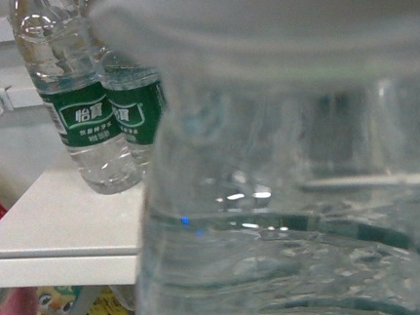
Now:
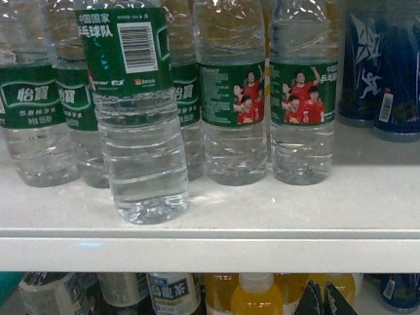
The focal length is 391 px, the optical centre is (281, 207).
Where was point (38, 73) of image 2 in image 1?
[90, 92]
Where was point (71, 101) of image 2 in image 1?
[126, 119]
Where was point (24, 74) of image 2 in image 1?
[78, 96]
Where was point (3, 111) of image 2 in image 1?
[65, 132]
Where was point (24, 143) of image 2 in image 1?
[88, 157]
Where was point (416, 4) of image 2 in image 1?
out of view
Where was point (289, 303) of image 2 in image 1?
hidden
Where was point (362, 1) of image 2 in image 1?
out of view
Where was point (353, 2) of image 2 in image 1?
out of view
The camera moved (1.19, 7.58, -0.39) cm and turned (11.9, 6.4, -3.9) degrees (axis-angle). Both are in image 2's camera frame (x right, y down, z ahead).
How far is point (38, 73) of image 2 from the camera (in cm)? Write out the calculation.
Same point in image 1: (90, 92)
Lens distortion: small
With the camera's turn undone = (90, 92) rotated by (-11.9, -6.4, 3.9) degrees = (48, 158)
Disparity in y = 158 - 73 = 85 px
Pixels from centre = 158 - 207 = -49 px
Depth = (focal length × move down - pixels from centre × move ahead) / disparity = (391 × 7.58 - (-49) × (-0.39)) / 85 = (2963.78 - 19.11) / 85 = 2944.67 / 85 = 34.6 cm
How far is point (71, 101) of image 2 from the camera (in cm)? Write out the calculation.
Same point in image 1: (126, 119)
Lens distortion: small
With the camera's turn undone = (126, 119) rotated by (-11.9, -6.4, 3.9) degrees = (82, 187)
Disparity in y = 187 - 101 = 86 px
Pixels from centre = 187 - 207 = -20 px
Depth = (focal length × move down - pixels from centre × move ahead) / disparity = (391 × 7.58 - (-20) × (-0.39)) / 86 = (2963.78 - 7.8) / 86 = 2955.98 / 86 = 34.4 cm
